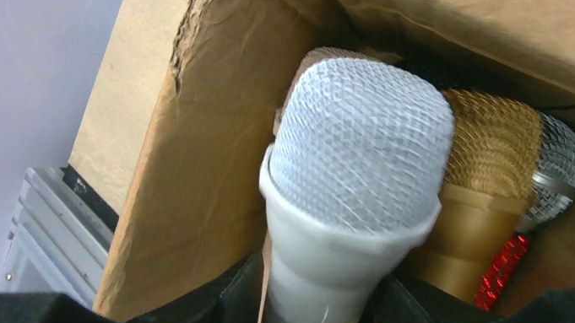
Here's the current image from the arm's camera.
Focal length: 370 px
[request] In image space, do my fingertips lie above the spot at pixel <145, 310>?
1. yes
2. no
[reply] 1.
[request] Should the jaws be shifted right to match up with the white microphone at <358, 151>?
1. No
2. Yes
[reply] 2.
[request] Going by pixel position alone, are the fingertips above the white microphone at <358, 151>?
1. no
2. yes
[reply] 1.
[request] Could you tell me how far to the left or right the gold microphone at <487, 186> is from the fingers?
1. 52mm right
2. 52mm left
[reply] 1.
